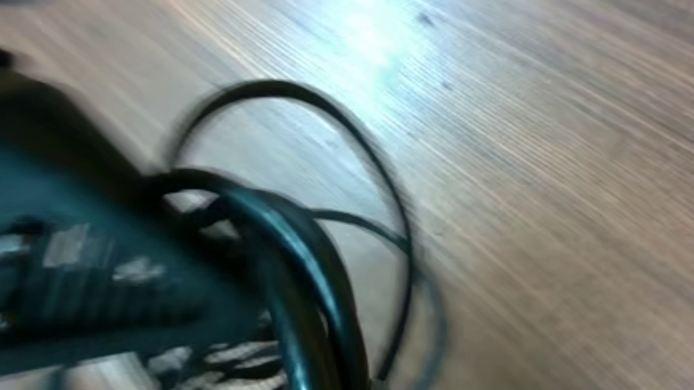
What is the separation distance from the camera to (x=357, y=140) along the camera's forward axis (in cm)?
31.5

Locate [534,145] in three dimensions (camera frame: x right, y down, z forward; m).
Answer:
(0.098, -0.026, 0.274)

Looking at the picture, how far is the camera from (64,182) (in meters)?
0.106

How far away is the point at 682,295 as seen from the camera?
0.769ft

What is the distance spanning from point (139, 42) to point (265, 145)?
0.511ft

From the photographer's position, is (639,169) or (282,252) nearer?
(282,252)

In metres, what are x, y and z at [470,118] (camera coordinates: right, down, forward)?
(0.069, -0.042, 0.290)

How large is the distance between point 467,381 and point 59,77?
0.405 meters

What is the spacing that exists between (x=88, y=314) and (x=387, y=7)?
0.868 ft

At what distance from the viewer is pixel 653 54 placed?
25.9 centimetres

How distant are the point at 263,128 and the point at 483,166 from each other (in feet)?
0.481

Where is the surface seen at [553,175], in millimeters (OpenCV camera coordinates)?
(106, -10, 267)

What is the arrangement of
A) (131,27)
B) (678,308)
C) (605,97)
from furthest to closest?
1. (131,27)
2. (605,97)
3. (678,308)

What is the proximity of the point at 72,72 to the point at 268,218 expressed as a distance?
0.410 m

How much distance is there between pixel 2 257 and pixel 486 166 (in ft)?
0.756

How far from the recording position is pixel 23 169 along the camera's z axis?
10.0 centimetres

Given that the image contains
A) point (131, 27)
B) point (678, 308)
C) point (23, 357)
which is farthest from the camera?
point (131, 27)

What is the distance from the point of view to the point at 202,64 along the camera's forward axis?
377 mm

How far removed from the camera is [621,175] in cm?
25.4

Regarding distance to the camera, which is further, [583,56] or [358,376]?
[583,56]

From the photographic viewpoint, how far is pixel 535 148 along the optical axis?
0.896 feet

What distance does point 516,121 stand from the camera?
0.280 metres
